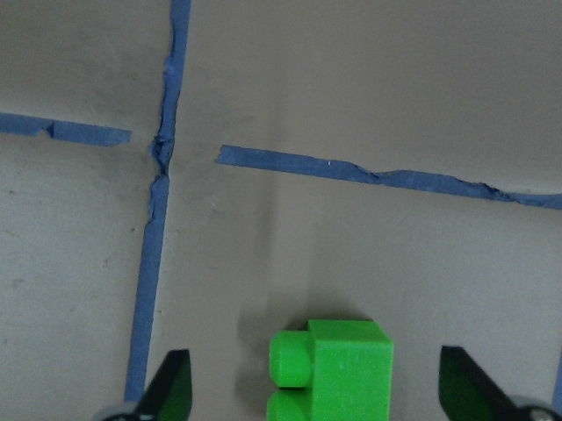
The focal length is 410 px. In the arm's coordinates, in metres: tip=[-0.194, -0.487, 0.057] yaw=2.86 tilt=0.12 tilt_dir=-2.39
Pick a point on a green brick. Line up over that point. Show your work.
Green brick: pixel (330, 368)
Spot straight below the gripper: (297, 315)
Error right in the image ≈ 0.012 m
Error up in the image ≈ -0.016 m
Image right, in the arm's axes = (cos(yaw), sin(yaw)) = (cos(2.86), sin(2.86)) = (-0.961, 0.278)
Image up, in the arm's axes = (-sin(yaw), cos(yaw)) = (-0.278, -0.961)
Move = error right × image right + error up × image up = 0.012 × (-0.961, 0.278) + (-0.016) × (-0.278, -0.961) = (-0.007, 0.019) m
New position = tip + move = (-0.194, -0.487) + (-0.007, 0.019) = (-0.201, -0.468) m
Length of the move = √((-0.007)² + 0.019²) = 0.02025 m
Already lined up (within 0.02 m)? 0.02025 ≥ 0.02, so no
